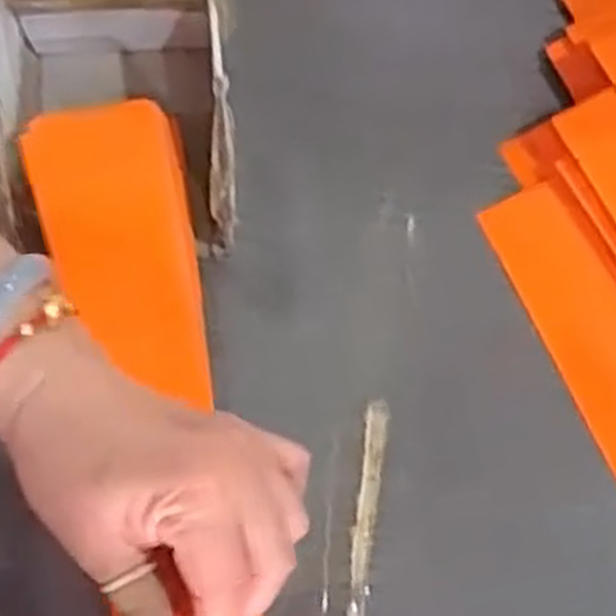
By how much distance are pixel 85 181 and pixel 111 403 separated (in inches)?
4.51

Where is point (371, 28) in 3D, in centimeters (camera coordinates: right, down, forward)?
(3.5, -14.7, 52.2)

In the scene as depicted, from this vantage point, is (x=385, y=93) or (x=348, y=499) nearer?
(x=348, y=499)

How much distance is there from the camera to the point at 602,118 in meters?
0.472

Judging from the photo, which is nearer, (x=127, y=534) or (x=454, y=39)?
(x=127, y=534)

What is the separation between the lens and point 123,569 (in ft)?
1.123

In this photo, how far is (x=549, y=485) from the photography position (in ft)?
1.479

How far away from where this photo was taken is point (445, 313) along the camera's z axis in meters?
0.472

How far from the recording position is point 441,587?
0.439 m

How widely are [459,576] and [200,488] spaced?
0.556 ft

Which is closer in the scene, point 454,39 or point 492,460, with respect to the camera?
point 492,460

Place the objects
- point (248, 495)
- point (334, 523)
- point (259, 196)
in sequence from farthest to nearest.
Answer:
point (259, 196) > point (334, 523) > point (248, 495)

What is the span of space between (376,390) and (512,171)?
0.131m

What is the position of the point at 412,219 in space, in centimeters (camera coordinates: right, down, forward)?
(5.3, -4.4, 48.0)

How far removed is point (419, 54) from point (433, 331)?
0.150m

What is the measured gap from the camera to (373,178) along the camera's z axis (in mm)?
485

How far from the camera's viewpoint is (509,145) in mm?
489

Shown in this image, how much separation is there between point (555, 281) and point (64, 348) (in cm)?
23.8

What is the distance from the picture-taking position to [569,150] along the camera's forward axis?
474mm

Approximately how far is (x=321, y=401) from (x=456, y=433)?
0.222ft

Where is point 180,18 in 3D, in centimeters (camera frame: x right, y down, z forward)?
(-5.9, -13.7, 47.9)

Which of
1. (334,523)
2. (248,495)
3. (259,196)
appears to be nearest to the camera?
(248,495)

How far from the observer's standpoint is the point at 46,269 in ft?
1.218
